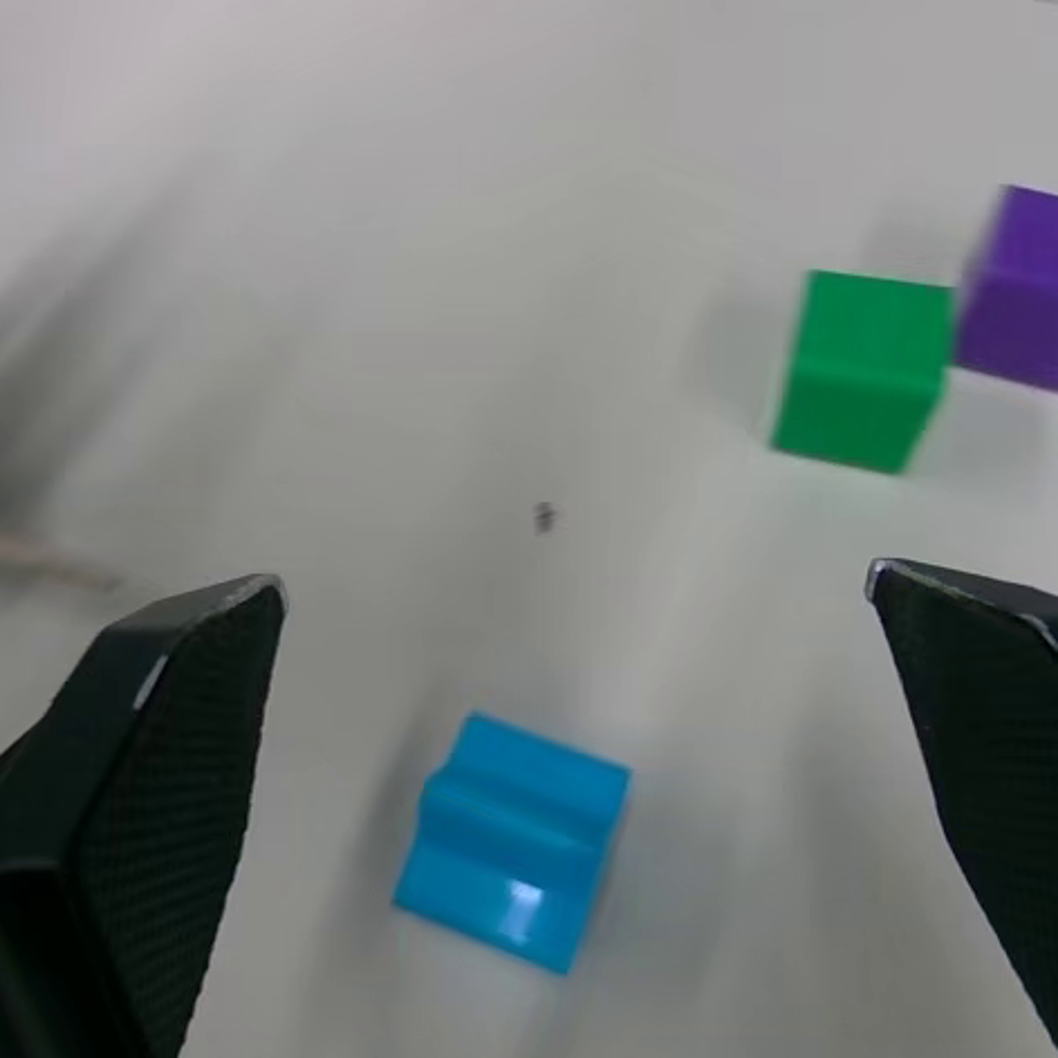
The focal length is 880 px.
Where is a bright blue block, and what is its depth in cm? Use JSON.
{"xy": [516, 841], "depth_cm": 14.5}
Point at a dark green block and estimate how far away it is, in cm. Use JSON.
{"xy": [866, 366], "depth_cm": 17.2}
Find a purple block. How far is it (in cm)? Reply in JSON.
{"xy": [1054, 283], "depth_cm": 18.0}
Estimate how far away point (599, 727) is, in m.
0.163
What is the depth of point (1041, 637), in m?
0.072
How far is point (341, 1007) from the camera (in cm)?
14.0
